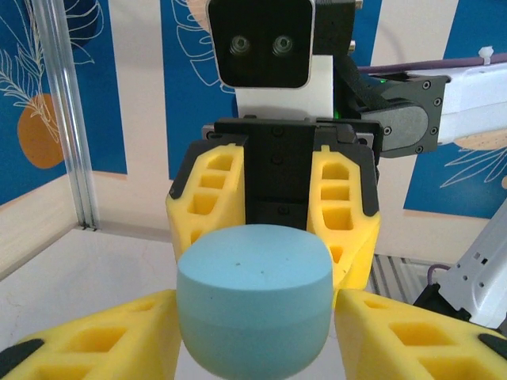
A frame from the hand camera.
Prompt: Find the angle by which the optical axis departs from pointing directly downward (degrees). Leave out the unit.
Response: 66

